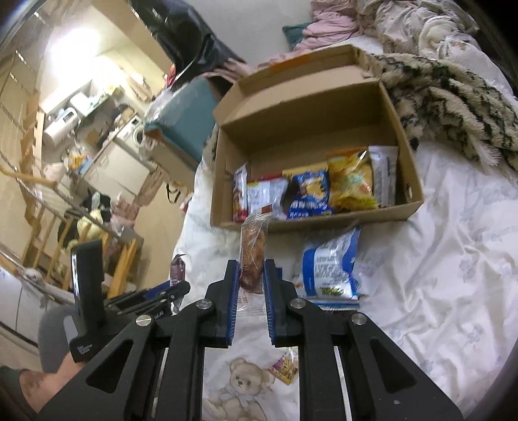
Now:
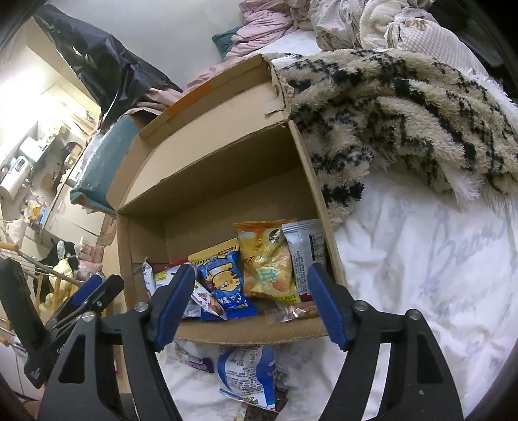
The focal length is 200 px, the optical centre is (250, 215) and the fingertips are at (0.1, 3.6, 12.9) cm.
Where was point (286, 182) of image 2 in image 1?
[364, 132]
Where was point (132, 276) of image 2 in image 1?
[223, 181]
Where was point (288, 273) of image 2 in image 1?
[371, 182]
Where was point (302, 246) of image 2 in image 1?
[382, 163]
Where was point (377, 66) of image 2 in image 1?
[430, 67]
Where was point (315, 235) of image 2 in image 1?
[391, 157]
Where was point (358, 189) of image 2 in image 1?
[415, 143]
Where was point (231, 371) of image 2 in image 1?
[322, 257]
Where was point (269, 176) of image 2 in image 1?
[353, 125]
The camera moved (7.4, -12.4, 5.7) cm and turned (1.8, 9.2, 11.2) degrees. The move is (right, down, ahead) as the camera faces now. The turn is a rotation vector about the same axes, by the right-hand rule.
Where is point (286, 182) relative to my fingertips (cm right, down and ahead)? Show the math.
Match in image 1: (364, 132)
Lens distortion: too large to triangulate
Depth ≈ 25.9 cm
Right of the camera = (x - centre x) × depth / focal length = (286 - 250) × 25.9 / 200 = 4.7 cm
Down from the camera = (y - centre y) × depth / focal length = (182 - 215) × 25.9 / 200 = -4.3 cm
From the fingertips = (right, down, depth) - fingertips = (4.7, -4.3, 25.9) - (0.1, 3.6, 12.9) = (4.6, -7.9, 13.0) cm
Between the fingers? no
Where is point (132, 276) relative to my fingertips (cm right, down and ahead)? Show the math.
Match in image 1: (223, 181)
Lens distortion: too large to triangulate
Depth ≈ 25.5 cm
Right of the camera ≈ -17.9 cm
Down from the camera ≈ 9.2 cm
From the fingertips = (right, down, depth) - fingertips = (-17.9, 9.2, 25.5) - (0.1, 3.6, 12.9) = (-18.0, 5.6, 12.6) cm
Between the fingers? no
